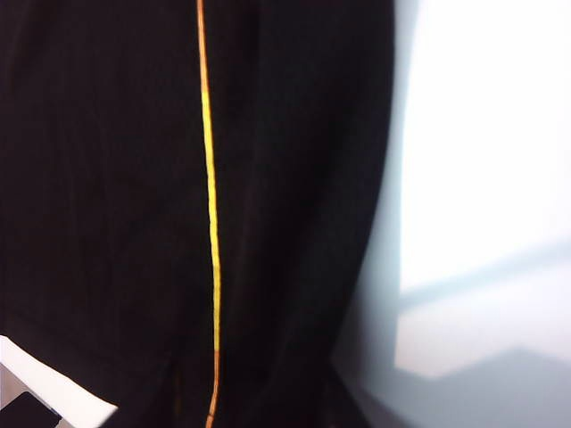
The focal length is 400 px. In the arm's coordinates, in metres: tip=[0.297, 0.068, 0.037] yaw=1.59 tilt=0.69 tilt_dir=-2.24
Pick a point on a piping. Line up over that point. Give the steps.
Piping: pixel (212, 224)
Spot straight below the gripper: (290, 344)
Error right in the picture ≈ -0.037 m
Error up in the picture ≈ 0.027 m
Picture right, in the arm's axes = (cos(yaw), sin(yaw)) = (cos(1.59), sin(1.59)) = (-0.019, 1.000)
Picture up, in the arm's axes = (-sin(yaw), cos(yaw)) = (-1.000, -0.019)
Move = error right × picture right + error up × picture up = -0.037 × (-0.019, 1.000) + 0.027 × (-1.000, -0.019) = (-0.026, -0.038) m
Goal = tip + move = (0.297, 0.068) + (-0.026, -0.038) = (0.271, 0.030) m
Distance to move = √((-0.026)² + (-0.038)²) = 0.046 m
Lined up before the move (within 0.02 m)? 0.046 ≥ 0.02, so no
